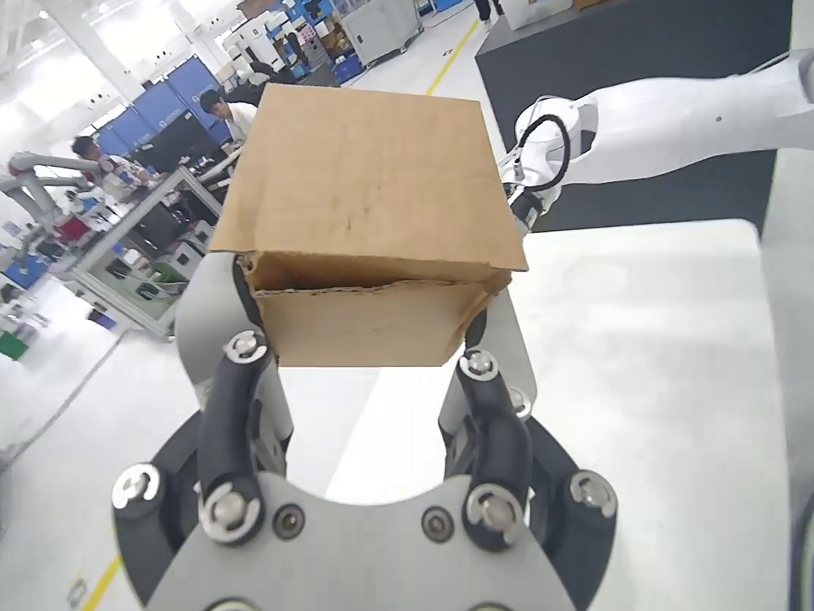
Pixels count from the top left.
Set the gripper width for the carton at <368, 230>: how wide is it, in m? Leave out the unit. 0.085
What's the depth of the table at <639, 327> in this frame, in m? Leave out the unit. 0.530
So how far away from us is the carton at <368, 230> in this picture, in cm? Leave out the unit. 9.4
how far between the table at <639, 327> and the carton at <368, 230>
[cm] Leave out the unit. 61.8
